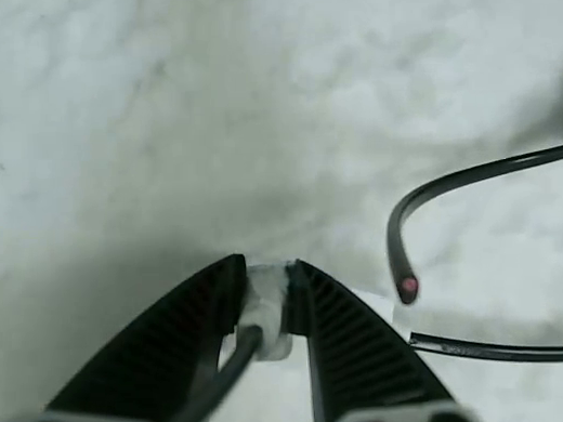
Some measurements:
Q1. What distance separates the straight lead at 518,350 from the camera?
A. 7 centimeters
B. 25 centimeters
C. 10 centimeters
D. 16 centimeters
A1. D

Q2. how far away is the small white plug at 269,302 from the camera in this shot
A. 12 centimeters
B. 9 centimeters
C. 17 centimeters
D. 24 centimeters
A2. A

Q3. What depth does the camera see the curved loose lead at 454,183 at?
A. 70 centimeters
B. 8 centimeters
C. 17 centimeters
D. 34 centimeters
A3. C

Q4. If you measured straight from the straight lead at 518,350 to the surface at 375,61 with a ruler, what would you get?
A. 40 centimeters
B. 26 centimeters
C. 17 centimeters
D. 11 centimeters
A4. D

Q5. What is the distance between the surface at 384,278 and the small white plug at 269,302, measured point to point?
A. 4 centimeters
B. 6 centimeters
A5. B

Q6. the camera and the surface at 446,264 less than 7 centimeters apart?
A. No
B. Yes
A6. A

